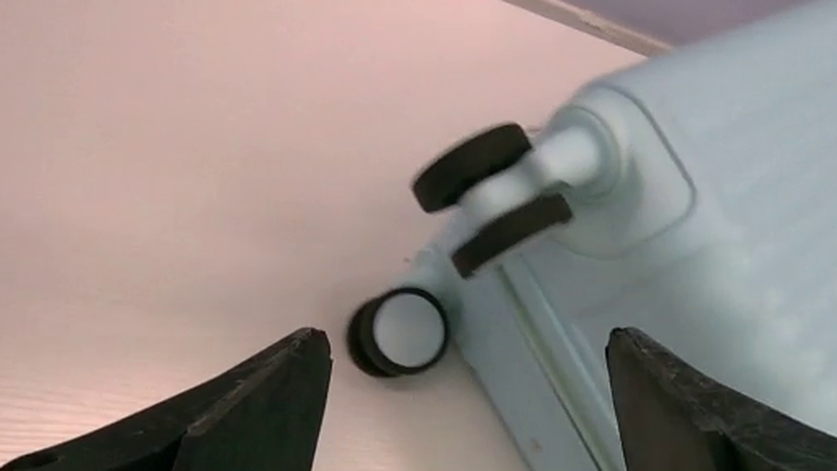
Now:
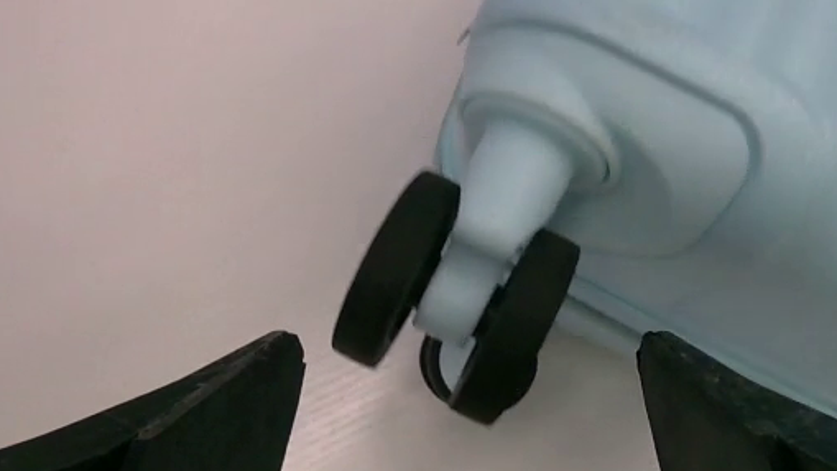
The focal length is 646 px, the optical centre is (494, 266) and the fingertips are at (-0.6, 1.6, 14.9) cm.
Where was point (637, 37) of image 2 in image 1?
[665, 124]
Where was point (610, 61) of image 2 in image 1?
[648, 127]
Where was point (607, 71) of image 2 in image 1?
[644, 131]
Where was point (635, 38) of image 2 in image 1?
[664, 125]
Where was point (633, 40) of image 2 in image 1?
[663, 125]
